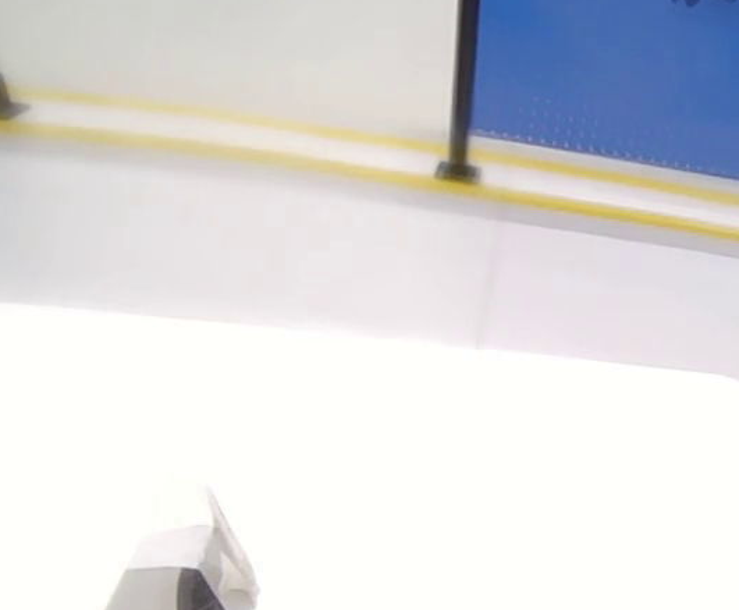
Depth of the white tabletop at x=519, y=518 from the viewer? (in feet) Answer: approximately 1.1 feet
Depth of the point at x=217, y=461 from the viewer? (in feet) Answer: approximately 1.3 feet
Depth of the point at x=485, y=45 from the viewer? (in feet) Answer: approximately 6.7 feet
Depth of the point at x=596, y=393 from the viewer? (in feet) Answer: approximately 1.4 feet
Depth of the point at x=562, y=348 from the viewer? (in feet) Answer: approximately 5.0 feet
Depth of the point at x=393, y=266 from the viewer? (in feet) Answer: approximately 5.9 feet
the camera and the point at x=31, y=298 less than 10 feet apart? (Y/N) Answer: Y
What's the camera's distance to the point at x=540, y=284? (in feet) Answer: approximately 5.7 feet
